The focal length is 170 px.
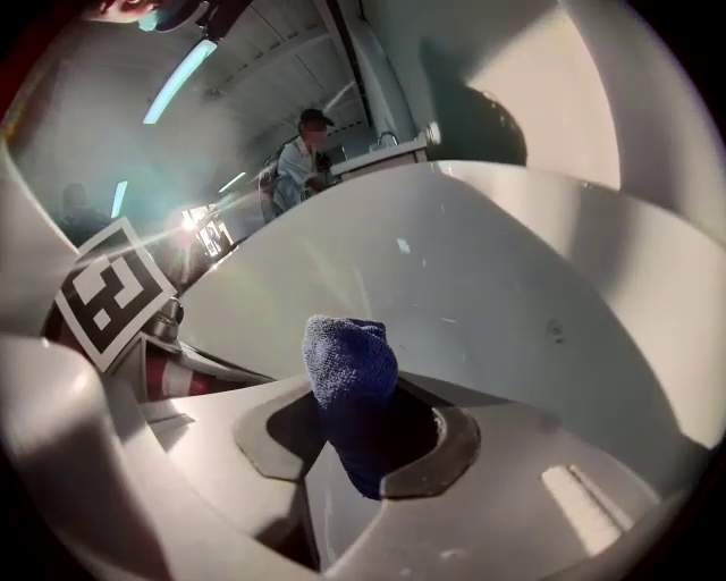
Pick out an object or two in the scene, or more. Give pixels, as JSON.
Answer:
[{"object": "cloth", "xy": [351, 375]}, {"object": "person", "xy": [298, 166]}]

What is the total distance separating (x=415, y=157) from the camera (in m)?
0.71

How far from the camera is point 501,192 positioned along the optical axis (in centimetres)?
25.6

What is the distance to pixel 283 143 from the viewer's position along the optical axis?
2938mm

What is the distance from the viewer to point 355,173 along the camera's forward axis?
0.78m

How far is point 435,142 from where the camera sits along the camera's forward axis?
2.769ft
